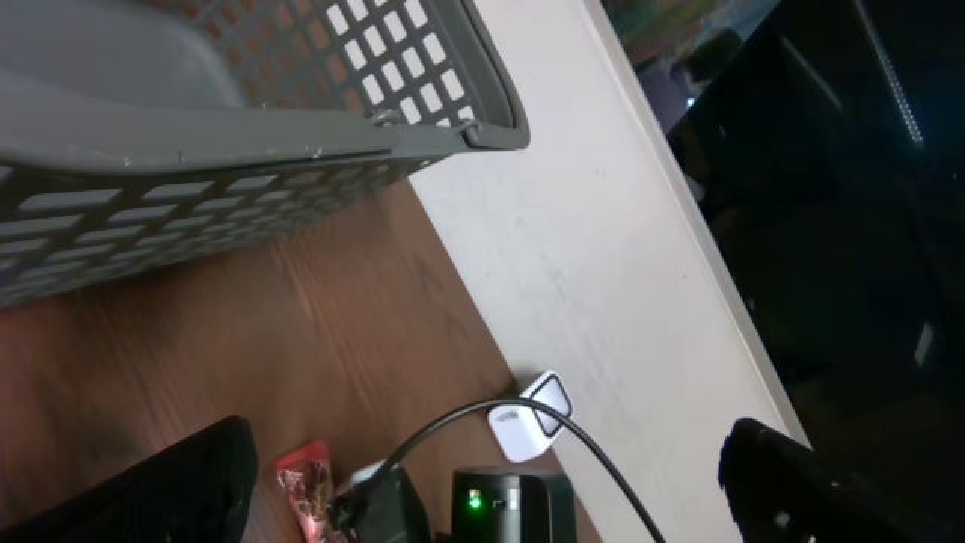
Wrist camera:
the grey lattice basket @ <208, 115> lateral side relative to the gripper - Left.
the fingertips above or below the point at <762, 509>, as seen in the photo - Above.
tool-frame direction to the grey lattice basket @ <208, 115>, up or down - Up.
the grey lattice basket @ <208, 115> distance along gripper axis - 5 centimeters.
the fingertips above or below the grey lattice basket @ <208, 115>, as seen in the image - Below.
